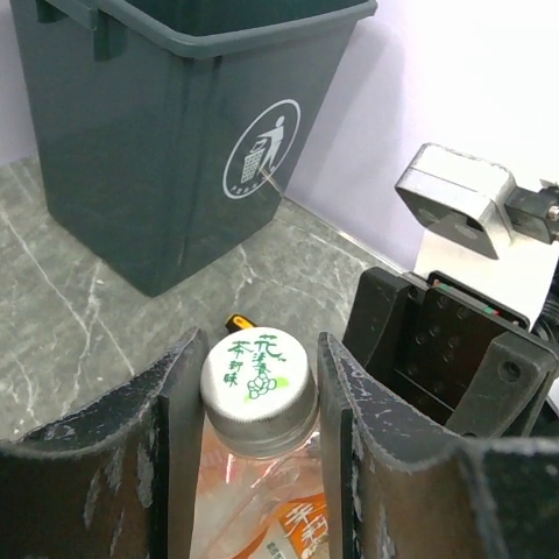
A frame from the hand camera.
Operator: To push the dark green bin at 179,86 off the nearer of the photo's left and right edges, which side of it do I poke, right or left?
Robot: Right
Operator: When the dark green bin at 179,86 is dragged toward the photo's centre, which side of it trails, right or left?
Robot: Left
